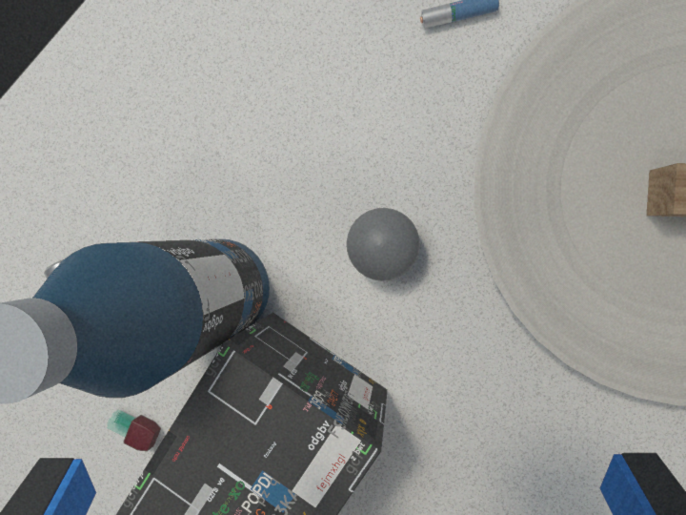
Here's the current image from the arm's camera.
closer: pixel x=621, y=319 or the bottle at x=129, y=316:
bottle at x=129, y=316
distant one of the box at x=266, y=432, the ball at x=383, y=244:
ball
point-to-point distance the box at x=266, y=432–the plug at x=134, y=430 (centimetres):
14.1
the plug at x=134, y=430 camera depth (centimetres):
32.2
depth of the battery at x=456, y=11 (centimetres):
28.6
pixel x=62, y=156 depth from viewpoint (centimetres):
33.1
